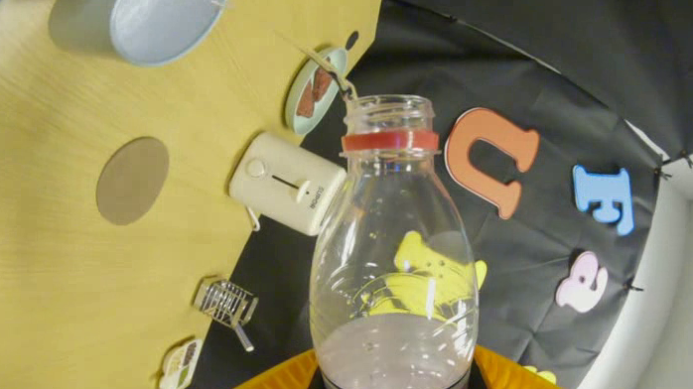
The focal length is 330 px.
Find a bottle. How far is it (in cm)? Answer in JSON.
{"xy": [397, 272], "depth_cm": 9.4}
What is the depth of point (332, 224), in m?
0.105
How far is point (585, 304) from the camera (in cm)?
110.8
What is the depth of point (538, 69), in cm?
101.1
